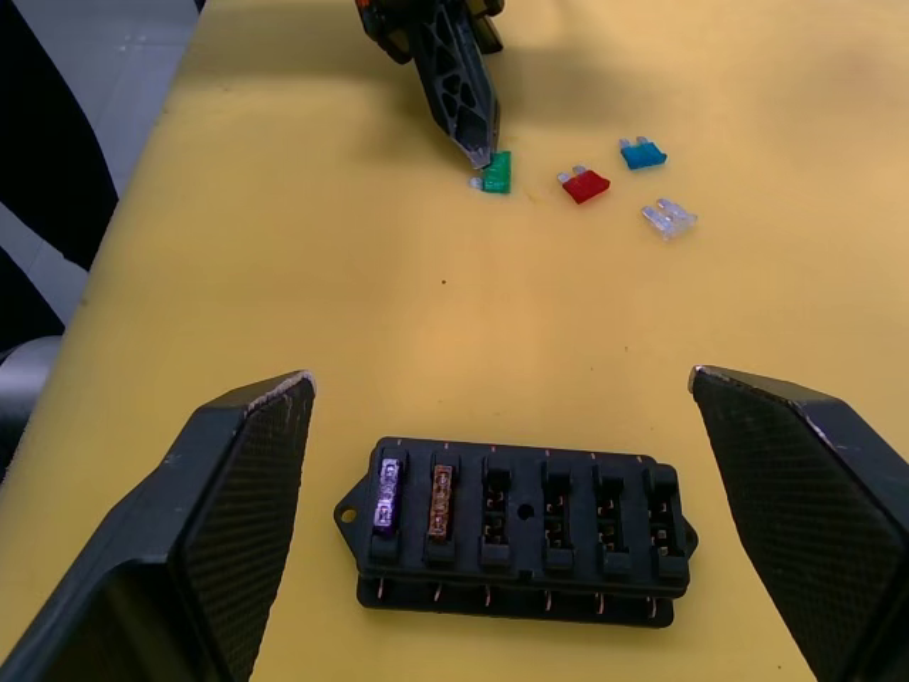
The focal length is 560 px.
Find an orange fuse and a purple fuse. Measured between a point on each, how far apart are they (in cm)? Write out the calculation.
Orange fuse: at (442, 498), depth ≈ 15.1 cm
Purple fuse: at (387, 498), depth ≈ 14.7 cm
Difference in the image plane ≈ 1.5 cm
Depth difference = 15.1 − 14.7 = 0.4 cm
Distance = √(difference in the image plane² + depth difference²) = √(1.5² + 0.4²) = 1.6 cm
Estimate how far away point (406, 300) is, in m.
0.213
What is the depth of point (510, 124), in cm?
26.6
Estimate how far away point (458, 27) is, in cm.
24.3
